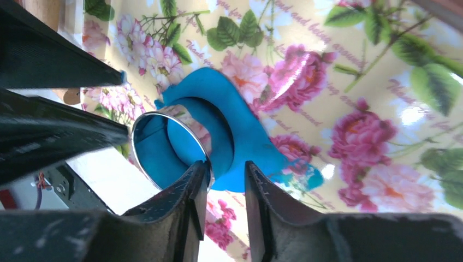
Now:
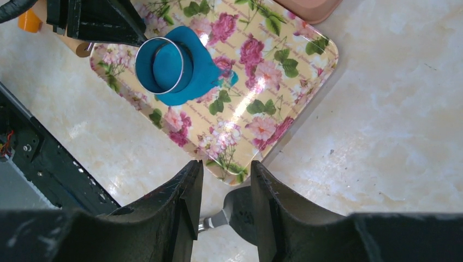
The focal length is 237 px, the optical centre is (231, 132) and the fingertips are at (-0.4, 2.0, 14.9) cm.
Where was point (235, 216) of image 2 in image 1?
out of view
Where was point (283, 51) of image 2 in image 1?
[452, 153]
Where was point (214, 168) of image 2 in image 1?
out of view
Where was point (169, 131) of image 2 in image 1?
[204, 220]
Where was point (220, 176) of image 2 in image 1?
out of view
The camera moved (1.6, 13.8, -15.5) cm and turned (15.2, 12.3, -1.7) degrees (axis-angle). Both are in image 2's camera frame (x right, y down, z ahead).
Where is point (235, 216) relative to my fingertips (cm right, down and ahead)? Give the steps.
In image 1: out of view, so can't triangulate
Estimated depth ≈ 32.6 cm
Right of the camera ≈ 0.4 cm
Down from the camera ≈ 11.7 cm
Offset = (right, down, depth) - fingertips = (0.4, 11.7, 32.6) - (-0.4, 2.0, 14.9) = (0.8, 9.7, 17.7) cm
Is that point where the fingertips would close? no
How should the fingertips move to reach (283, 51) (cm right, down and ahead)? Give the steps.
In image 1: (452, 153)
Lens distortion: small
Corrected for the turn = (452, 153) rotated by (-15.2, -12.3, 1.7) degrees = (379, 216)
Disparity in y = 216 - 51 = 165 px
Pixels from centre = 216 - 132 = 84 px
Depth = (focal length · move down - pixels from centre · move ahead) / disparity = (237 · 13.8 - 84 · (-15.5)) / 165 = (3270.6 - (-1302)) / 165 = 4572.6 / 165 = 27.7 cm
Right of the camera = (x - centre x) · depth / focal length = (283 - 231) · 27.7 / 237 = 6.1 cm
Down from the camera = (y - centre y) · depth / focal length = (51 - 132) · 27.7 / 237 = -9.5 cm
Offset = (right, down, depth) - fingertips = (6.1, -9.5, 27.7) - (-0.4, 2.0, 14.9) = (6.5, -11.5, 12.8) cm
Is that point where the fingertips would close? no
